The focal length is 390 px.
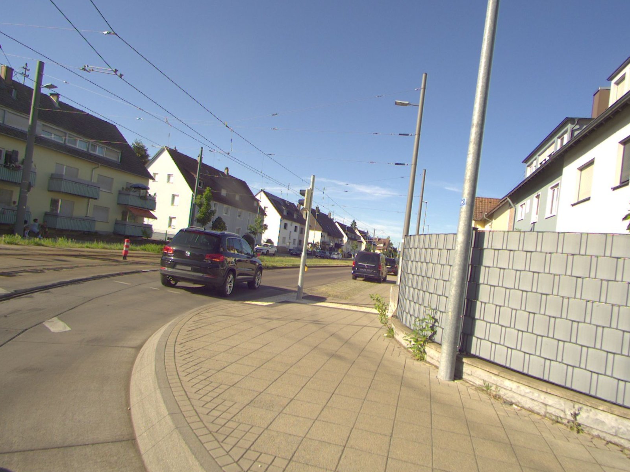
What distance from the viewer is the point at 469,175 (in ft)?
14.5

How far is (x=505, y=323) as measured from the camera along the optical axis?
4084mm

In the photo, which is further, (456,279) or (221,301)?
(221,301)

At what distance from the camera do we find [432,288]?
210 inches

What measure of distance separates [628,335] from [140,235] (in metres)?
42.0

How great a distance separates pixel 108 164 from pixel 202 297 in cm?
3239

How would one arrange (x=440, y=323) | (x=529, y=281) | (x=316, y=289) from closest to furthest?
(x=529, y=281)
(x=440, y=323)
(x=316, y=289)

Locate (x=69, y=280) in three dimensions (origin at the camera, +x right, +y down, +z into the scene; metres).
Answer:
(-5.84, 1.03, 9.40)

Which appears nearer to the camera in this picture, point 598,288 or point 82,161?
point 598,288

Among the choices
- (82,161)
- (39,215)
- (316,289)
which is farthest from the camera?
(82,161)

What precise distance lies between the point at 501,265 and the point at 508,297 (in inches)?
14.4

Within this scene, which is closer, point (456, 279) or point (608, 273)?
point (608, 273)

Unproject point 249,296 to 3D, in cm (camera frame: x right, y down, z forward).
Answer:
(-189, 170, 1121)

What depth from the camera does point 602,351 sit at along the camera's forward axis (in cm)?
332

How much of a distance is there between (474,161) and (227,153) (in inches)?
689

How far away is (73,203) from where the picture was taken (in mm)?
34031

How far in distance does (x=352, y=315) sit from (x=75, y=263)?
9.46 metres

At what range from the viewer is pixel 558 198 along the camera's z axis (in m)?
17.2

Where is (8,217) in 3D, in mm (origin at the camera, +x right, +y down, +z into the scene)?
(-21154, -1199, 27482)

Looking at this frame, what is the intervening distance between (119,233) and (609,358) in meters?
40.9

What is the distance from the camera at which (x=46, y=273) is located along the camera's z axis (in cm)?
983

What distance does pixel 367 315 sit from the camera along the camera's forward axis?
9900mm

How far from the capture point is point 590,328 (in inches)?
135
